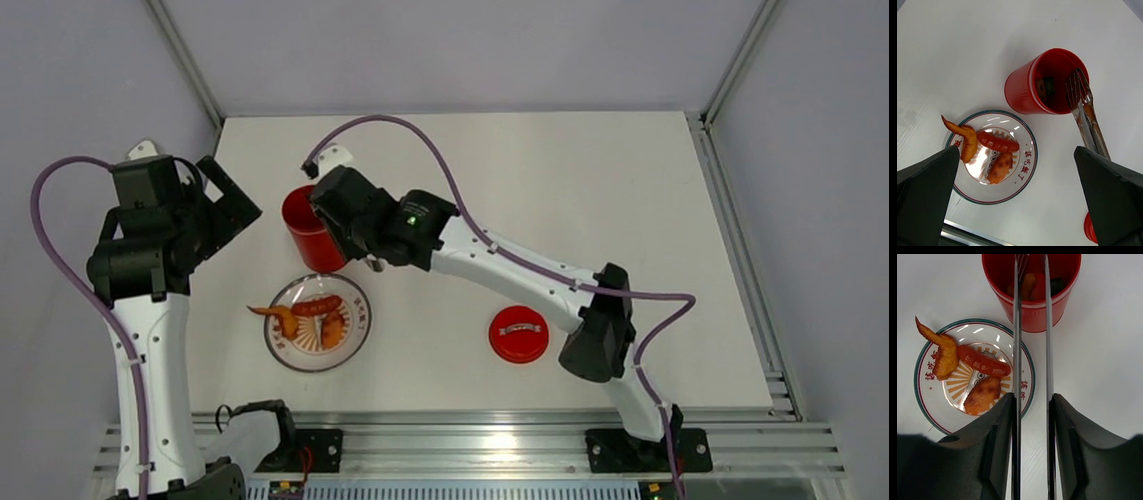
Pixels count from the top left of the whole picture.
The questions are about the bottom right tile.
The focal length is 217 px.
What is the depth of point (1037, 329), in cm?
34.4
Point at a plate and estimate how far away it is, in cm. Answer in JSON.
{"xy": [942, 413], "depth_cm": 35.9}
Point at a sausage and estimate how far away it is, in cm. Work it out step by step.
Location: (984, 362)
Edges: (957, 350), (1008, 375)
Size in pixels = √((1008 - 957)² + (375 - 350)²) = 57 px
True size ≈ 9.3 cm
Depth = focal length · true size / size in pixels = 217 · 9.3 / 57 = 35.4 cm
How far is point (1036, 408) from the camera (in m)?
0.37
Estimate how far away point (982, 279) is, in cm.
37.7
